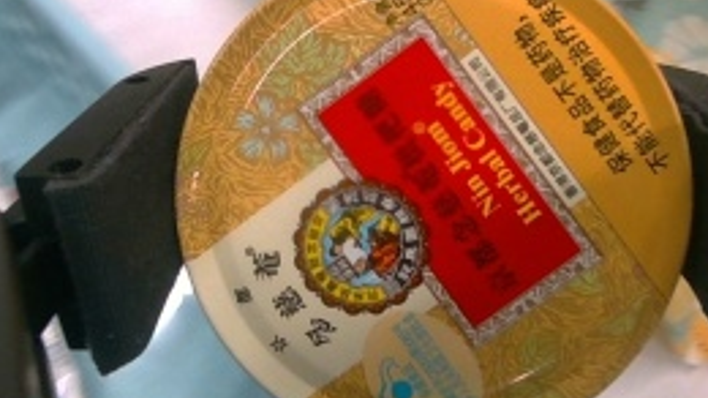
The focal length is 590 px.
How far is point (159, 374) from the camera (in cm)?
18.6
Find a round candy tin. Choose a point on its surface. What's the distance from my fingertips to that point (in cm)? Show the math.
Where the fingertips would meet: at (404, 130), depth ≈ 10.8 cm
Round candy tin: at (437, 164), depth ≈ 7.3 cm
Ahead = object depth − fingertip depth = 7.3 − 10.8 = -3.5 cm
Right of the fingertips ≈ 0.3 cm
Down from the fingertips ≈ 0.6 cm
Total distance = √(ahead² + right² + down²) = √((-3.5)² + 0.3² + 0.6²) = 3.6 cm
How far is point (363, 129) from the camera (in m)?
0.074
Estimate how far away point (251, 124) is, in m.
0.074
